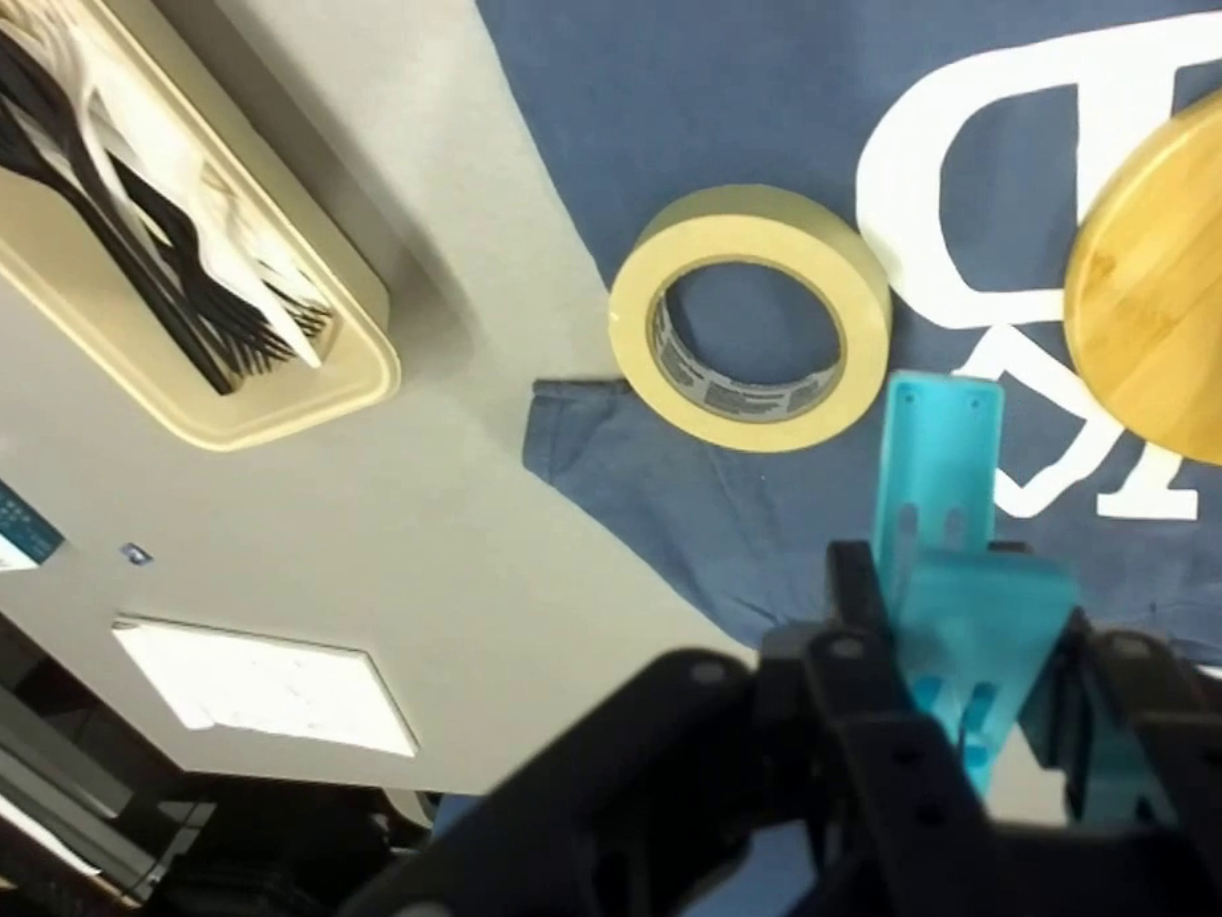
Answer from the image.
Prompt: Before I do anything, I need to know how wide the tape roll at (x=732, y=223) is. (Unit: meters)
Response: The width across the tape roll at (x=732, y=223) works out to 0.11 m.

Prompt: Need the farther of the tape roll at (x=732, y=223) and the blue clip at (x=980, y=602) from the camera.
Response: Seen from the camera, of the tape roll at (x=732, y=223) and the blue clip at (x=980, y=602) the further one is the tape roll.

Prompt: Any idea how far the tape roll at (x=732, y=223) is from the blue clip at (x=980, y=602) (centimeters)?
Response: The 3D distance between the tape roll at (x=732, y=223) and the blue clip at (x=980, y=602) comes to 25 cm.

